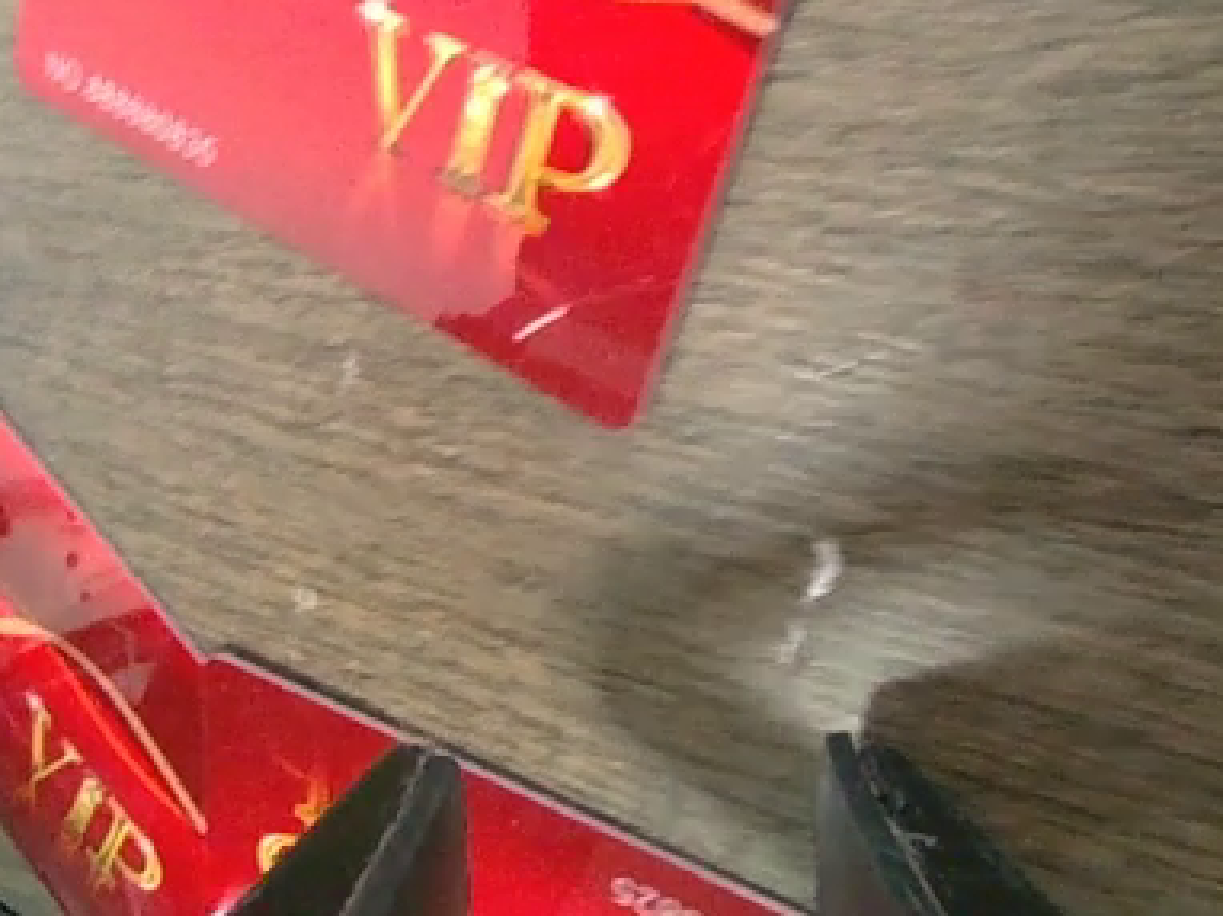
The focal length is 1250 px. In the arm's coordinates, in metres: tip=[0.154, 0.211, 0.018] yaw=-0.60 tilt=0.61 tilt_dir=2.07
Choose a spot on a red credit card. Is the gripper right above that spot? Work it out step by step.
Red credit card: at (443, 52)
Spot straight below the gripper: (710, 765)
Gap right in the image ≈ -0.025 m
Gap up in the image ≈ 0.058 m
Image right, in the arm's axes = (cos(yaw), sin(yaw)) = (cos(-0.60), sin(-0.60)) = (0.825, -0.565)
Image up, in the arm's axes = (-sin(yaw), cos(yaw)) = (0.565, 0.825)
Move = gap right · image right + gap up · image up = -0.025 · (0.825, -0.565) + 0.058 · (0.565, 0.825) = (0.012, 0.062) m
Goal = tip + move = (0.154, 0.211) + (0.012, 0.062) = (0.166, 0.273) m
Length of the move = √(0.012² + 0.062²) = 0.063 m
Lined up (within 0.02 m)? 0.063 ≥ 0.02, so no
